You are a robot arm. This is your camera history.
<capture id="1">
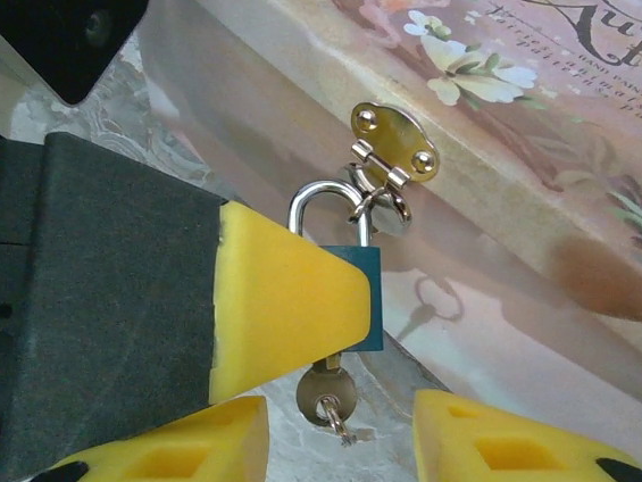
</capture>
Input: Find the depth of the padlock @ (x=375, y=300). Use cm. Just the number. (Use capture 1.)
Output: 10.6
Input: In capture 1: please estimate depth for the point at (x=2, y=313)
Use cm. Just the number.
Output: 7.6
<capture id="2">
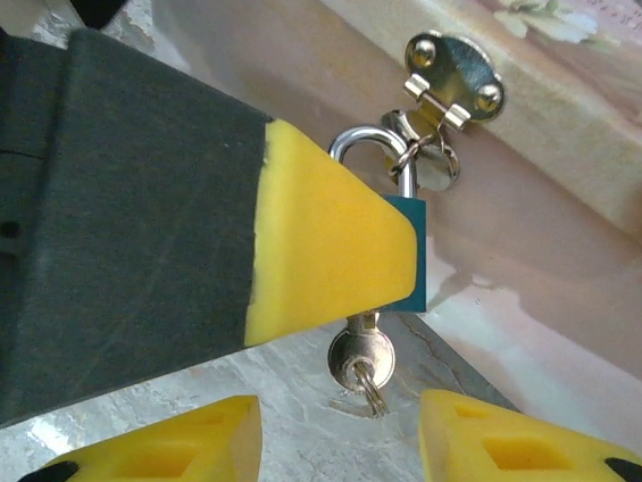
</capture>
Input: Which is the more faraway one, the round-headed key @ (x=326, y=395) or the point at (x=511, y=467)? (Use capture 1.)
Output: round-headed key @ (x=326, y=395)
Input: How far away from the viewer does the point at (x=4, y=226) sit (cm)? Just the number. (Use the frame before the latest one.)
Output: 7.8
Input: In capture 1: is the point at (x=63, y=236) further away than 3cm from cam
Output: yes
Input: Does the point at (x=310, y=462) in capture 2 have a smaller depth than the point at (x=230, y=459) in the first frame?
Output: no
